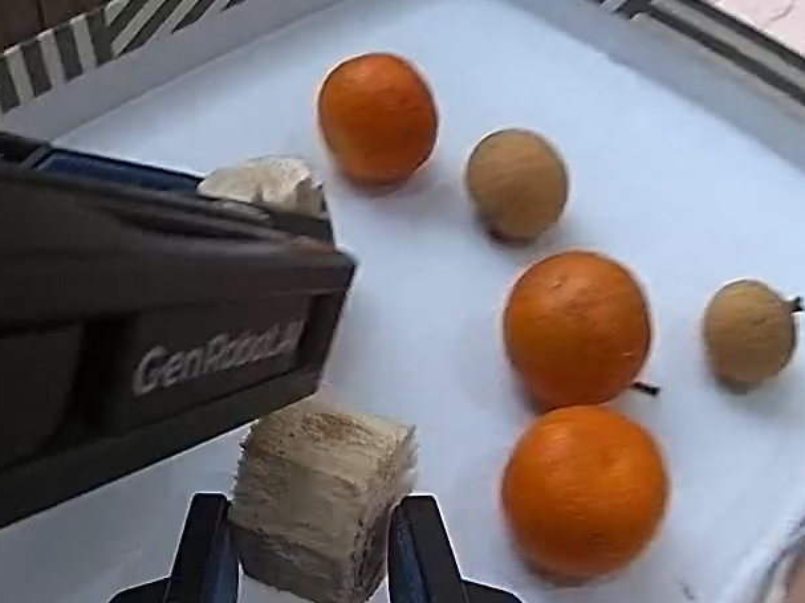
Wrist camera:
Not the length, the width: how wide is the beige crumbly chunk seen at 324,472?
2.2 centimeters.
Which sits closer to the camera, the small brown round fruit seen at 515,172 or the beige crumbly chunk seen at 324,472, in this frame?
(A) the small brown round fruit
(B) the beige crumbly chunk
B
